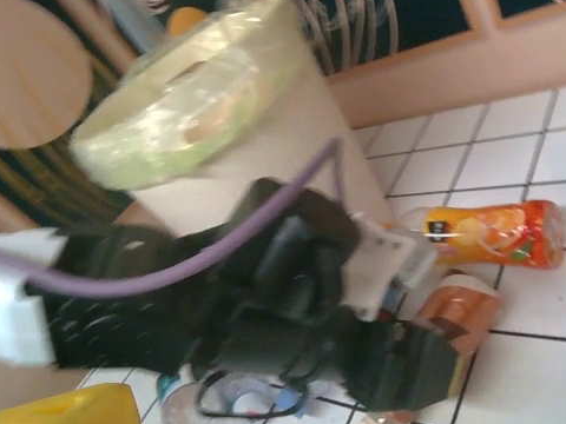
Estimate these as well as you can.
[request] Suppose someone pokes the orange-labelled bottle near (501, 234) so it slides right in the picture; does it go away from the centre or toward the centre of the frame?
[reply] away from the centre
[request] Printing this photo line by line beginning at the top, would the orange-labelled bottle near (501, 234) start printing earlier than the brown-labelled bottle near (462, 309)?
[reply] yes
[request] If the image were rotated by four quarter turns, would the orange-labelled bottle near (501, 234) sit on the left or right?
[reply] right
